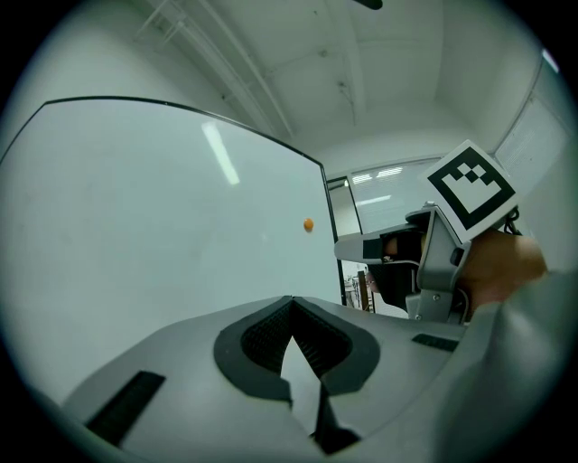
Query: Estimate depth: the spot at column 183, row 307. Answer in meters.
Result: The spot at column 183, row 307 sits about 0.157 meters away.
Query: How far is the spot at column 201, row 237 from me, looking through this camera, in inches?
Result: About 8.0 inches from the camera.
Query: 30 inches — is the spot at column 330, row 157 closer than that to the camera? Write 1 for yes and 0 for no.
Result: 0
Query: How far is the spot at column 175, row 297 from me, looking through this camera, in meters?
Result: Approximately 0.155 meters.
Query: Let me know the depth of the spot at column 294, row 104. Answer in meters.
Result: Somewhere near 1.643 meters.
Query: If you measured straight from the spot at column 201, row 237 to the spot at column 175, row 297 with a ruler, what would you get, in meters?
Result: Looks like 0.104 meters.
